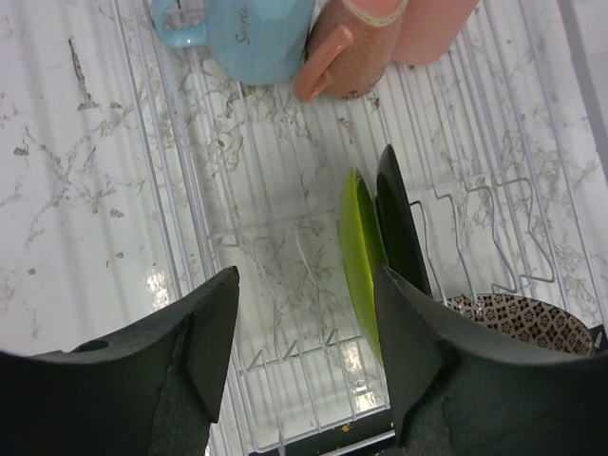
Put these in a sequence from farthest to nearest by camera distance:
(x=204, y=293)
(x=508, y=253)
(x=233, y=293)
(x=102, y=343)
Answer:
(x=508, y=253)
(x=233, y=293)
(x=204, y=293)
(x=102, y=343)

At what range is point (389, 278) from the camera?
124mm

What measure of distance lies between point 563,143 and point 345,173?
24.5 cm

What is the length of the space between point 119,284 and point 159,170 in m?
0.097

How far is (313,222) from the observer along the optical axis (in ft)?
1.080

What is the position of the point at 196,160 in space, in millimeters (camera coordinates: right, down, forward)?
(-96, -59, 314)

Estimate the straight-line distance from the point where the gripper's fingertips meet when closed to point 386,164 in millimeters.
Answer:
107

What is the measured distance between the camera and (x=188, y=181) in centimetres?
31.2

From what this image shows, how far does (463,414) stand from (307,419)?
0.283 m

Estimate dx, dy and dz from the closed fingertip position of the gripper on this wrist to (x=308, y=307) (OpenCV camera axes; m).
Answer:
(0.001, 0.049, 0.172)

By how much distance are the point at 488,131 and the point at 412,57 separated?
11.6 centimetres

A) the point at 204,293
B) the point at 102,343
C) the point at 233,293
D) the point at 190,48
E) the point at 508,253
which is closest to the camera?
the point at 102,343

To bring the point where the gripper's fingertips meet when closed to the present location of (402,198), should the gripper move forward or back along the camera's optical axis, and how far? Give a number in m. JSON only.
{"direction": "forward", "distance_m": 0.049}

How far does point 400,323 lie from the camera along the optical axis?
0.104m

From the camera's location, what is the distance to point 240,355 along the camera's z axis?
306 millimetres

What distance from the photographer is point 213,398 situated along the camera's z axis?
0.110m

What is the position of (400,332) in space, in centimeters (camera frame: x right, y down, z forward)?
(2.6, 2.9, 10.4)

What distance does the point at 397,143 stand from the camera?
352 millimetres

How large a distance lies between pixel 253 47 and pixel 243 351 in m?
0.235

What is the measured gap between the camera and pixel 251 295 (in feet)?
1.028

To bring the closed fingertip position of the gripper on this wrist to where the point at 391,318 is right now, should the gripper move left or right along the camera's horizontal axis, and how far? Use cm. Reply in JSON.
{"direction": "right", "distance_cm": 2.7}

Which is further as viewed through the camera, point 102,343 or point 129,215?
point 129,215

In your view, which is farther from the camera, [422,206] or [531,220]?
[531,220]

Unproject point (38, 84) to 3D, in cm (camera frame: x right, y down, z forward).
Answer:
(-21.8, -11.7, 29.5)

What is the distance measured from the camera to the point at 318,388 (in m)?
0.317

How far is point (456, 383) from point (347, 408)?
28.6 centimetres

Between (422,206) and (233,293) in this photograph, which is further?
(422,206)
